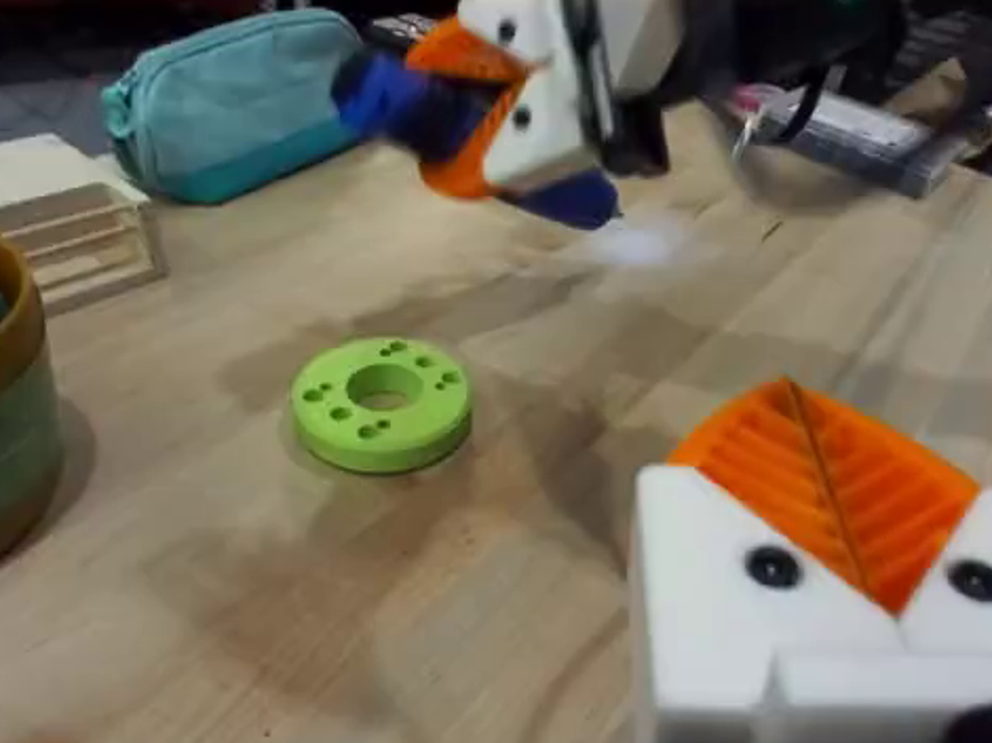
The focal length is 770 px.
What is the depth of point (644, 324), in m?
0.514
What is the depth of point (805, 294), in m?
0.579
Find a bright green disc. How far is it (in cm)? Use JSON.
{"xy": [383, 391], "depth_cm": 41.6}
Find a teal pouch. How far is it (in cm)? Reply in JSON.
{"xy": [218, 108], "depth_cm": 53.4}
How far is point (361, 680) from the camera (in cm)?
29.2
